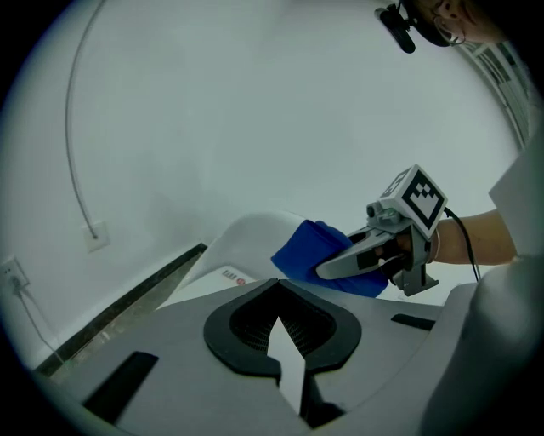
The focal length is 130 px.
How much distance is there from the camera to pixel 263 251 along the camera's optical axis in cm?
35.9

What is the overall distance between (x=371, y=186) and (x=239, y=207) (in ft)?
2.31

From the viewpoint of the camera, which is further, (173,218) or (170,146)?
(173,218)

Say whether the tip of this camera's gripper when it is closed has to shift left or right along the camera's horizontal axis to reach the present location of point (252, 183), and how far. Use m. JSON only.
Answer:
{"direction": "left", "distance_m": 0.125}

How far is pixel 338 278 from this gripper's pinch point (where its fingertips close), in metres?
0.09

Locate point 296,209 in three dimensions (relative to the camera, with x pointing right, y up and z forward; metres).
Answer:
(0.110, 0.036, 0.650)

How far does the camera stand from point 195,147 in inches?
21.05

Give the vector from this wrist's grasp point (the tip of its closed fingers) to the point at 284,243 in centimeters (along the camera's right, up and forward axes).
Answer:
(1.8, -1.9, 23.9)

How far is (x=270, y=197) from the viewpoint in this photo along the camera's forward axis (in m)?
0.67

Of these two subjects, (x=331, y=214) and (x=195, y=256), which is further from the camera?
(x=195, y=256)

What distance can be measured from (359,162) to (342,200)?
20.1cm

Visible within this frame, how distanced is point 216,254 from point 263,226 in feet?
0.50

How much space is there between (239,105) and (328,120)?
489 millimetres

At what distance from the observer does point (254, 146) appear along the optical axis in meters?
0.62

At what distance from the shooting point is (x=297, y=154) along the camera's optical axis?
22.80 inches

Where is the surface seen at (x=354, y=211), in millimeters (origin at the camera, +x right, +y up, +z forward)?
(395, 27, 582)

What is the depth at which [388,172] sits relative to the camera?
19.18 inches

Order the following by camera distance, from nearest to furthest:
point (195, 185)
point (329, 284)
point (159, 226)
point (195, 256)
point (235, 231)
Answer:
point (329, 284), point (235, 231), point (159, 226), point (195, 185), point (195, 256)

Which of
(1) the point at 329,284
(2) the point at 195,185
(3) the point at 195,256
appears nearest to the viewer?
(1) the point at 329,284

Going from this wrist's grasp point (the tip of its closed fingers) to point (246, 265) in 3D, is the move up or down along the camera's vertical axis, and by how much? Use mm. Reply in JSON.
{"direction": "down", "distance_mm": 87}

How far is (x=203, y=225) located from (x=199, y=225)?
0.03 m

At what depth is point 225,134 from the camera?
2.067 feet

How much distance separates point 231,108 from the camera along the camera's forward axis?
581 mm

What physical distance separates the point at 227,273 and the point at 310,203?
0.49 m

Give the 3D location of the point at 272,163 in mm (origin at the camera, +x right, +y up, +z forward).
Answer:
(-12, 272, 617)

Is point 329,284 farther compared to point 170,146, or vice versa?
point 170,146

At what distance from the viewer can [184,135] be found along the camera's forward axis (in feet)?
1.44
